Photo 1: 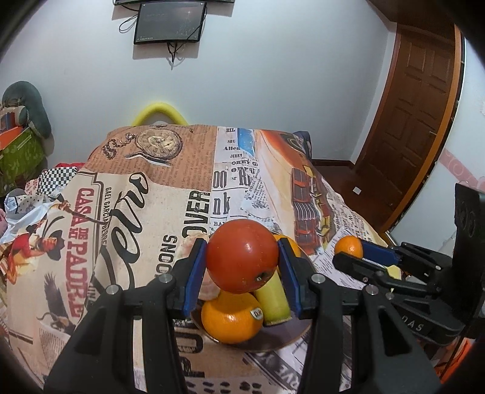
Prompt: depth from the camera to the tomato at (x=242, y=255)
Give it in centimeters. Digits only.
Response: 9.8

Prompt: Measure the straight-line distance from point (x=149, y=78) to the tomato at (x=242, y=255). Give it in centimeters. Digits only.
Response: 123.0

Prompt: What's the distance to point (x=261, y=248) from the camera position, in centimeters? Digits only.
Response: 10.2

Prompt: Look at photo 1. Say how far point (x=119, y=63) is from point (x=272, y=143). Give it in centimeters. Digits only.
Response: 107.7

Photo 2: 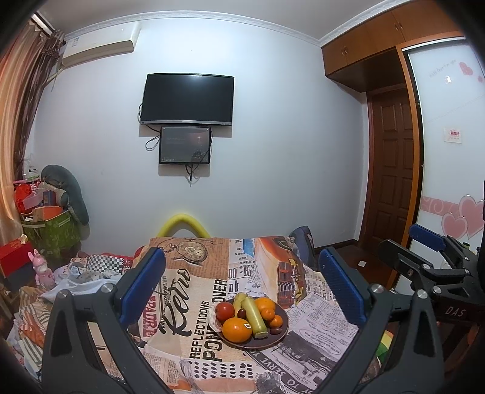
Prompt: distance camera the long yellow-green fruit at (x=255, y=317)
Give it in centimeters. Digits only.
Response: 37.4

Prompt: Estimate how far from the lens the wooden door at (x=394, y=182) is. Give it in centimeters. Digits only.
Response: 155.8

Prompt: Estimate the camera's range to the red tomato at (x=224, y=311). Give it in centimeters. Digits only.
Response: 38.0

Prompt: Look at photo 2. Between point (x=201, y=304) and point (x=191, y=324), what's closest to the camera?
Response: point (x=191, y=324)

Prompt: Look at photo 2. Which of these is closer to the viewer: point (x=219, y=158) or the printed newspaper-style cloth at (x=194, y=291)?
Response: printed newspaper-style cloth at (x=194, y=291)

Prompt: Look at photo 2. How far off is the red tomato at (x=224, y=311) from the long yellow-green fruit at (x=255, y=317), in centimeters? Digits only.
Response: 7.4

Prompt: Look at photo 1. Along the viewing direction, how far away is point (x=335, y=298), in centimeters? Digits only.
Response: 6.1

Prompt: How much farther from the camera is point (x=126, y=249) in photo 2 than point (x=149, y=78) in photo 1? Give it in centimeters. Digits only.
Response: 47.4

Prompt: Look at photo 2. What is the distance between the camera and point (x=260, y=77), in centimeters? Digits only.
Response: 145.7

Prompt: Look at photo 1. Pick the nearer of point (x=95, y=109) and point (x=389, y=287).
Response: point (x=389, y=287)

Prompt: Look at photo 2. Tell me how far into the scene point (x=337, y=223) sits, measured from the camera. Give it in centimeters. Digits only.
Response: 201.3

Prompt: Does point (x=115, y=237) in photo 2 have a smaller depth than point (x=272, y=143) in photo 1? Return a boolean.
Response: False

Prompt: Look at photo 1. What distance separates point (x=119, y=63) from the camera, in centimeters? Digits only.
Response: 72.7

